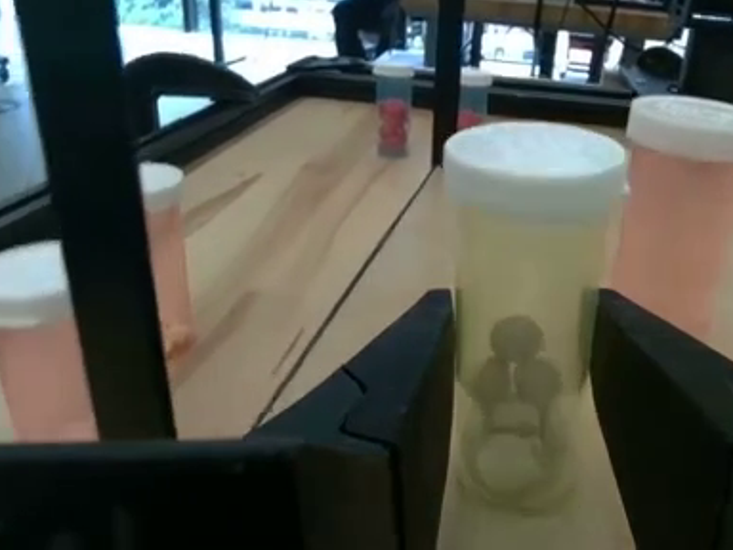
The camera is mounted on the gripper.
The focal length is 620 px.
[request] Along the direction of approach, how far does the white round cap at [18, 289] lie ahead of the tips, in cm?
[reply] 1.8cm.
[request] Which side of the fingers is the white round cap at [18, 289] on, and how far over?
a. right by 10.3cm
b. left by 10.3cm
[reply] b
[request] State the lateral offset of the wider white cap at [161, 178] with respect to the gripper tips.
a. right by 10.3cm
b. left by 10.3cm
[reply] b
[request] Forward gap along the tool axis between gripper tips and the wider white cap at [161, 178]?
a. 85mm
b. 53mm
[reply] a
